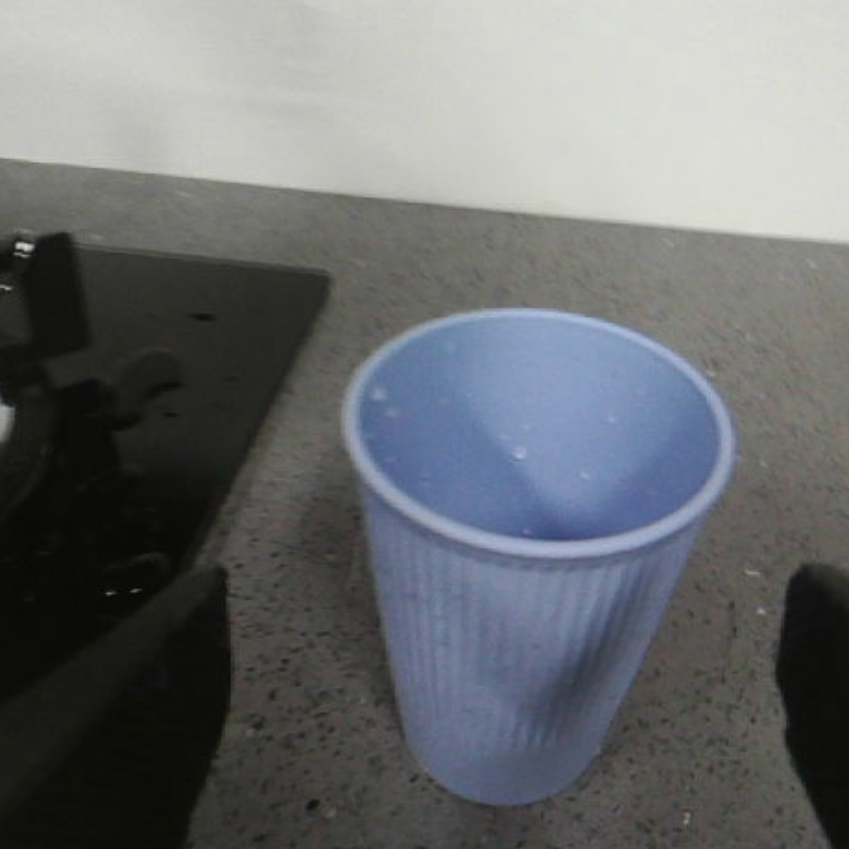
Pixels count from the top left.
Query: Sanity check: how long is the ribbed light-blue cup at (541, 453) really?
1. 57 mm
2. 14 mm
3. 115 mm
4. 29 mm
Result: 3. 115 mm
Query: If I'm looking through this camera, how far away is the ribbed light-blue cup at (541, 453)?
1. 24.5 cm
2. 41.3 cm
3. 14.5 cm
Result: 1. 24.5 cm
